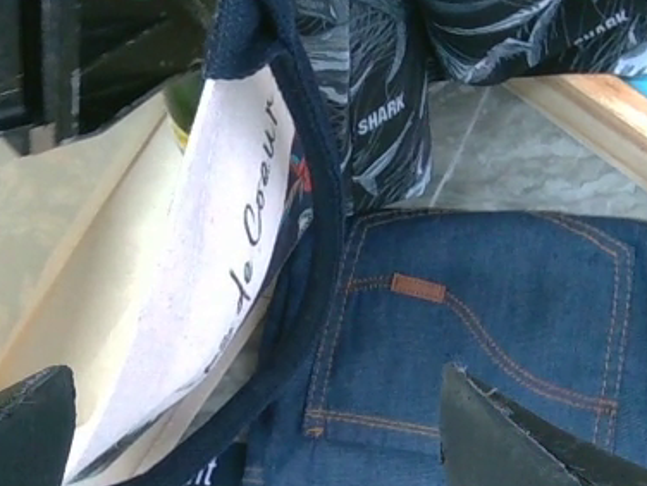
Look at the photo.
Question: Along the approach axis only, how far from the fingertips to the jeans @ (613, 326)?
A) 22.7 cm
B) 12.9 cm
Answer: B)

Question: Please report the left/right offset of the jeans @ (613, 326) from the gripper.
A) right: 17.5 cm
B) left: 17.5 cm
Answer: A)

